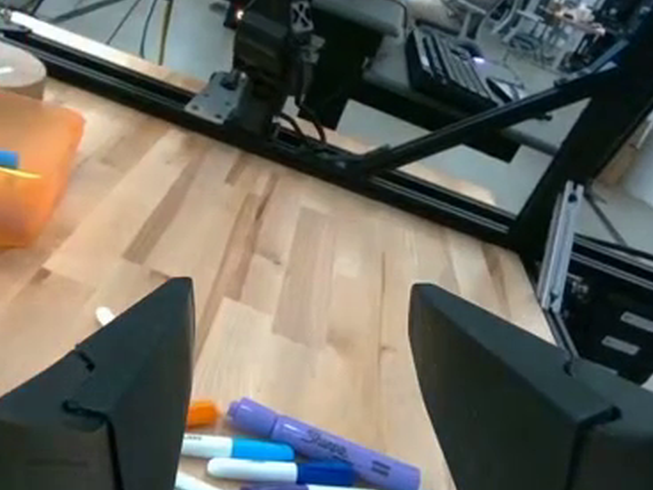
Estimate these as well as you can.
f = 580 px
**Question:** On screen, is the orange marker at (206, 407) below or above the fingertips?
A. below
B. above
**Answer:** A

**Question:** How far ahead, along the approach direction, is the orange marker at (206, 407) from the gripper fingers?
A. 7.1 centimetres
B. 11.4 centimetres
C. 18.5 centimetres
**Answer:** C

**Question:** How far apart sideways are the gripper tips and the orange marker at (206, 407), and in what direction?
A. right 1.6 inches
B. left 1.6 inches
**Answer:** B

